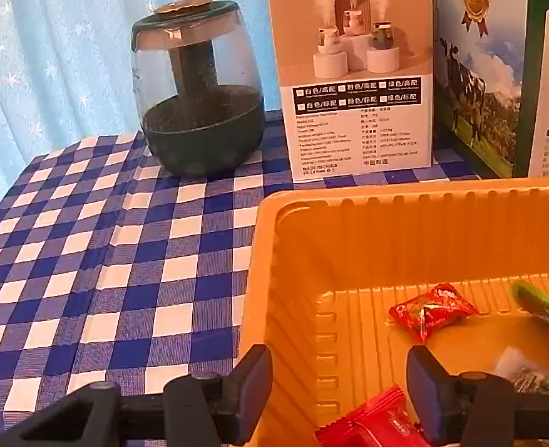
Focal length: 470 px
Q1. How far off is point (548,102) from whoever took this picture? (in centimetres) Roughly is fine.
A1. About 30 centimetres from the camera.

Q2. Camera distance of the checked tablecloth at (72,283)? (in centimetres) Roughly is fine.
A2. 36 centimetres or so.

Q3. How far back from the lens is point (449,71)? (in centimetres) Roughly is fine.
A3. 40 centimetres or so.

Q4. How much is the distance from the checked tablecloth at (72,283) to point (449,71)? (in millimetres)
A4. Approximately 386 millimetres.

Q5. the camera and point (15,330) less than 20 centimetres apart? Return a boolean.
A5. false

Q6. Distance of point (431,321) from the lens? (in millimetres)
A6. That's 261 millimetres.

